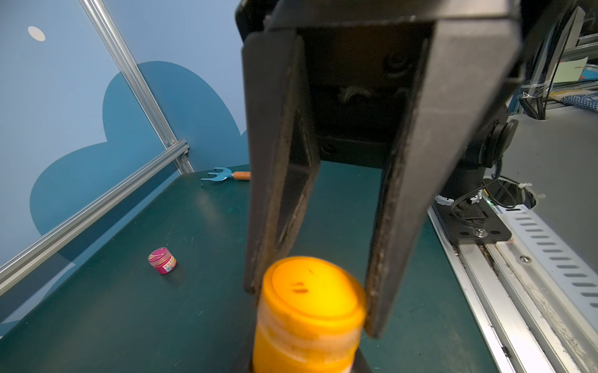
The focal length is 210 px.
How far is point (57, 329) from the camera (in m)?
0.328
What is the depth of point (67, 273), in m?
0.429
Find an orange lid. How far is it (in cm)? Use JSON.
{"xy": [312, 290], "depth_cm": 6.5}
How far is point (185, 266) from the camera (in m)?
0.372
